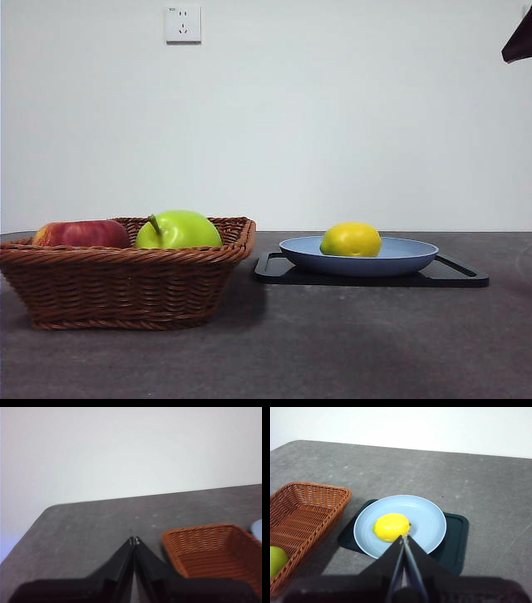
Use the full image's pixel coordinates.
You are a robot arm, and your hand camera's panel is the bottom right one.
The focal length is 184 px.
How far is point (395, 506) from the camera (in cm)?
46.7
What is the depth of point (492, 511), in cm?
45.8
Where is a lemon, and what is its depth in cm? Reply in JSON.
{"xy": [391, 526], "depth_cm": 36.2}
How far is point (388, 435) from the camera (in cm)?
77.3
